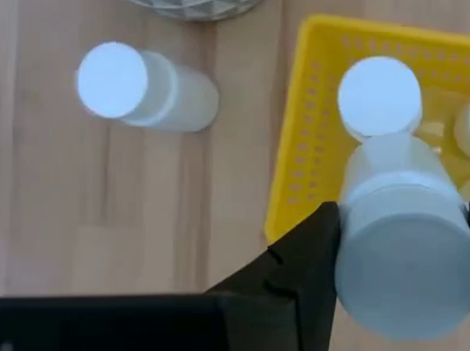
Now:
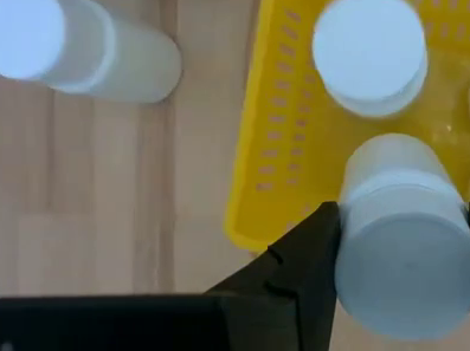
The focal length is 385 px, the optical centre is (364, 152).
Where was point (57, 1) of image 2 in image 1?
[141, 59]
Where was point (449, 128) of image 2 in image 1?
[439, 151]
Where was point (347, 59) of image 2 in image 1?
[363, 105]
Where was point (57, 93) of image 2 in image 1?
[115, 125]
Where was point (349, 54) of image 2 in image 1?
[365, 101]
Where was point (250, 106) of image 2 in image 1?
[286, 138]
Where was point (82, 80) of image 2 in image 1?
[151, 117]
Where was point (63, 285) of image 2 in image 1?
[112, 287]
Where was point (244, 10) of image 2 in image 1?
[271, 56]
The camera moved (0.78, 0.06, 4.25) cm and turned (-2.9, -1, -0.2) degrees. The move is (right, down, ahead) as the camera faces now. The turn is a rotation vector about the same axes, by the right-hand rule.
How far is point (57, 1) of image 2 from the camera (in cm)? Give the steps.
Match in image 1: (141, 59)
Lens distortion: small
Without the rotation = (141, 59) rotated by (2.9, 1, 0.2) degrees = (147, 38)
Parallax in x = 147 - 57 = 90 px
Pixels from centre = 147 - 364 = -217 px
Depth = (focal length * move right - pixels from centre * move ahead) / parallax = (385 * 0.78 - (-217) * 4.25) / 90 = (300.3 - (-922.25)) / 90 = 1222.55 / 90 = 13.6 cm
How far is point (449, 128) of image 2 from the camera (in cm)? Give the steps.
Match in image 1: (439, 151)
Lens distortion: small
Without the rotation = (439, 151) rotated by (2.9, 1, 0.2) degrees = (446, 132)
Parallax in y = 132 - 128 = 4 px, too small to triangulate
Depth by eye ~ 18.7 cm
